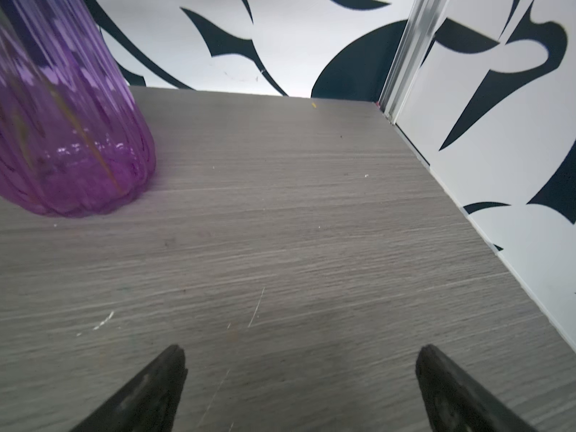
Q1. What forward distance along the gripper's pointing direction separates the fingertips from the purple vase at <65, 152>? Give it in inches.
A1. 3

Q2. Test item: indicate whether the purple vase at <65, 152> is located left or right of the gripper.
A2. left

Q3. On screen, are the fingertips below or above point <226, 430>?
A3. above

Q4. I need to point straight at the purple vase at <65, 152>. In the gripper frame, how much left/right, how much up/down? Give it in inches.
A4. left 6, up 2

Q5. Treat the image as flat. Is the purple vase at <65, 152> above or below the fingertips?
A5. above

